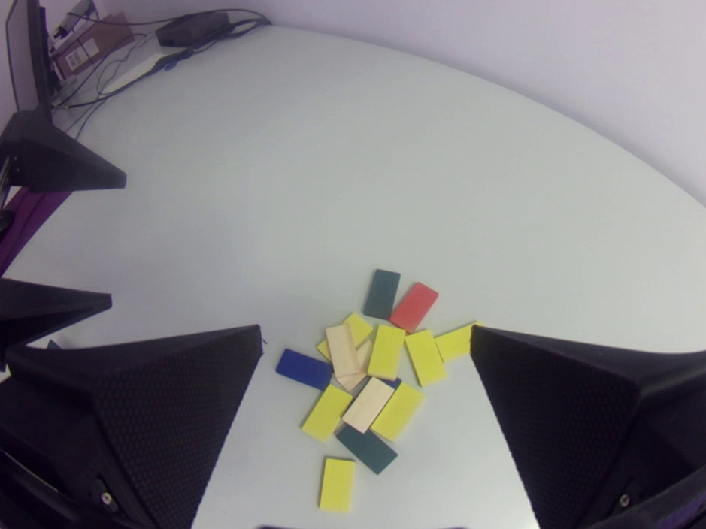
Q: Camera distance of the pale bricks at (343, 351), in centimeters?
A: About 25.6 cm.
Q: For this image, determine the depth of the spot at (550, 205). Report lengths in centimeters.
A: I'd estimate 31.8 cm.
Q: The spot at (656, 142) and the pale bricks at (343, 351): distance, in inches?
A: I get 19.9 in.
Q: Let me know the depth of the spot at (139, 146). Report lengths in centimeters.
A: Somewhere near 45.6 cm.
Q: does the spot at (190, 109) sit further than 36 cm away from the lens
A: yes
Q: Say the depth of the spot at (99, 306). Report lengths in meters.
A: About 0.127 m.
